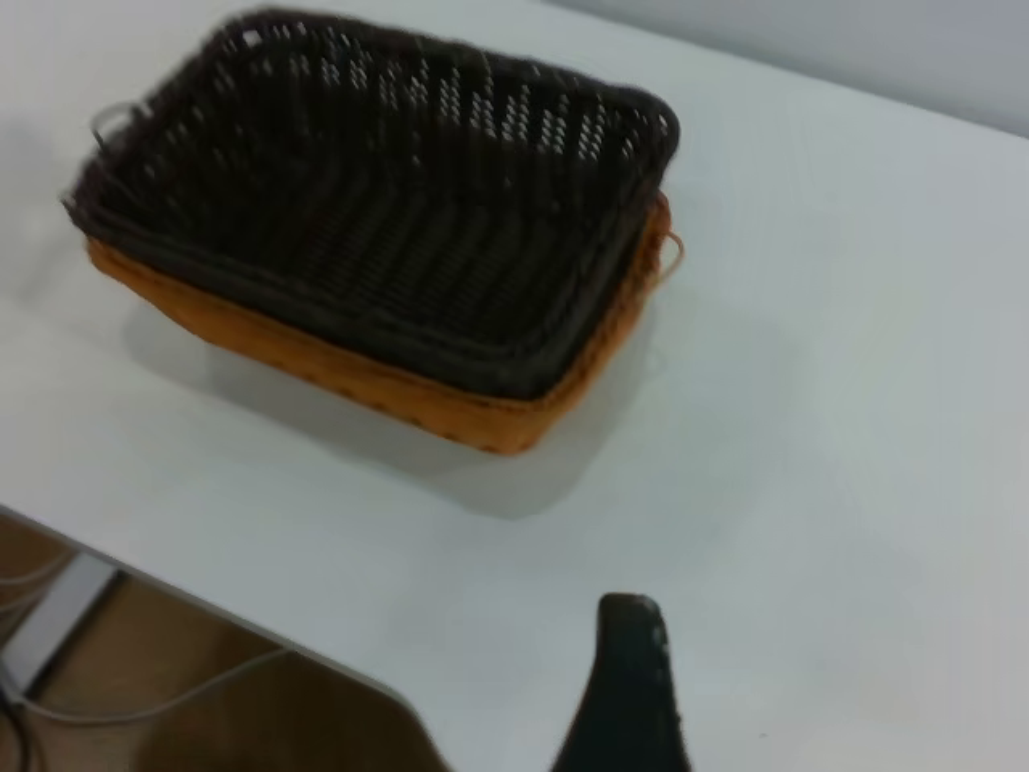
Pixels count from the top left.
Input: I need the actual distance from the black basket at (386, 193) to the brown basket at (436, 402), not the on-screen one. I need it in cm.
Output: 20.2 cm
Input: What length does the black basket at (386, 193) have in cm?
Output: 29.7 cm
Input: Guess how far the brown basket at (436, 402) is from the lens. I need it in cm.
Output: 51.7 cm
